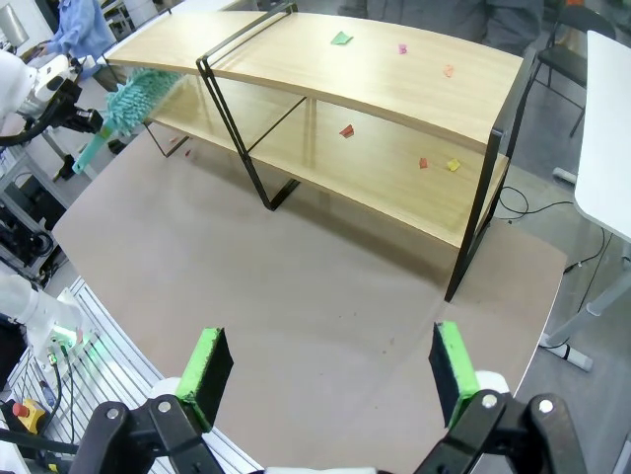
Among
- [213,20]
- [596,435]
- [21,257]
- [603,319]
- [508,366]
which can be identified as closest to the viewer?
[508,366]

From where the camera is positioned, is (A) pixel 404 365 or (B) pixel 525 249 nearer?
(A) pixel 404 365

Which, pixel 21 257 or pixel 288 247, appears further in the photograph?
pixel 21 257

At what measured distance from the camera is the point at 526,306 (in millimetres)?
527

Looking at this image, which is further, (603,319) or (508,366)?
(603,319)

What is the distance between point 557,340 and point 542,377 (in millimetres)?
172

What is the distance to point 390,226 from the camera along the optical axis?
66.4cm

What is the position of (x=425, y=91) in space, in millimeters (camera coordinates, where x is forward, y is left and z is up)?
(338, -114, 160)

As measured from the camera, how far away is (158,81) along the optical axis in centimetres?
71.4

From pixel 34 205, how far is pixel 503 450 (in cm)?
279.2

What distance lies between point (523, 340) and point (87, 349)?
39.80 inches

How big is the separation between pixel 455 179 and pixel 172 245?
0.588 metres

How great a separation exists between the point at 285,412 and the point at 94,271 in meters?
0.581

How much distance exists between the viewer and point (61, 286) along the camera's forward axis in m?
1.917

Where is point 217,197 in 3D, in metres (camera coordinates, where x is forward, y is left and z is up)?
(0.794, 0.227, 0.109)

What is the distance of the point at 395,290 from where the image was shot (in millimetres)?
595

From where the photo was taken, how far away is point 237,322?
2.027ft

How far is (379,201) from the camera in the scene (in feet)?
1.639

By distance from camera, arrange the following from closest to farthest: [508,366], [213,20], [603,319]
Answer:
[508,366], [213,20], [603,319]

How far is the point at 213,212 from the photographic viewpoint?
0.769 metres

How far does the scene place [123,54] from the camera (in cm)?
61.4

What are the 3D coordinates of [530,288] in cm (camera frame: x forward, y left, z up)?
(54.2, -37.5, -7.8)

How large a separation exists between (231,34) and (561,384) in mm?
1636
